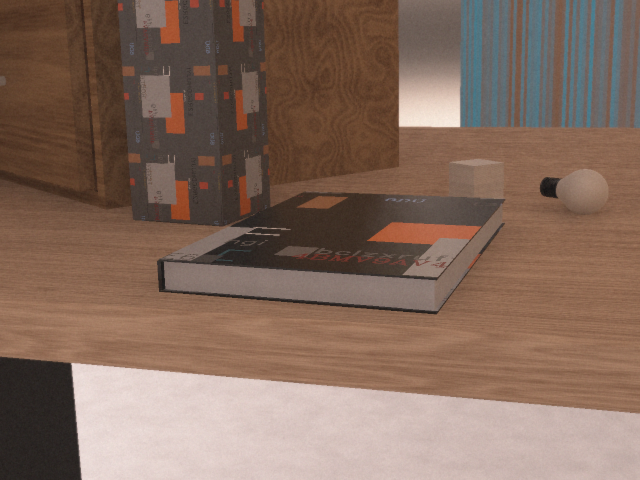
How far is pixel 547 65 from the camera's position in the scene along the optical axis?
513.4 cm

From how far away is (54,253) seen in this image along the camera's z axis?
52.1 cm

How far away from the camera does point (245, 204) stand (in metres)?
0.610

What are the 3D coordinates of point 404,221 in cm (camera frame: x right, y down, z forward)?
(4.8, -1.0, 50.7)

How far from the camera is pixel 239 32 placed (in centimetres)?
58.7

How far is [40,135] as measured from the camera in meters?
0.700

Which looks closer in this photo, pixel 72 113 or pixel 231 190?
pixel 231 190

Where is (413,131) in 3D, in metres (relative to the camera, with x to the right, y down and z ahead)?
(0.119, -0.139, 1.147)

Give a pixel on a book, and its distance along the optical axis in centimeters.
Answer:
(342, 251), 43.9 centimeters

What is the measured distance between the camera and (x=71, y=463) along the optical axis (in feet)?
4.840

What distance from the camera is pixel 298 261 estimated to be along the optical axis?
1.382ft

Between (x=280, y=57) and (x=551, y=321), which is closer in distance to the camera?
(x=551, y=321)

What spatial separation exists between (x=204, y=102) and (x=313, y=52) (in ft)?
0.675

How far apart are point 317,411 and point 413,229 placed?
1.593 metres

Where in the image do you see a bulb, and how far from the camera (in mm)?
(578, 191), 582 mm

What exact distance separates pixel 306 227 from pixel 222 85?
13.0 cm

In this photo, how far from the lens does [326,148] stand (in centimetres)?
77.8

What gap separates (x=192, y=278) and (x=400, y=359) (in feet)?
0.371

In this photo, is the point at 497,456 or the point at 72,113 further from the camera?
the point at 497,456
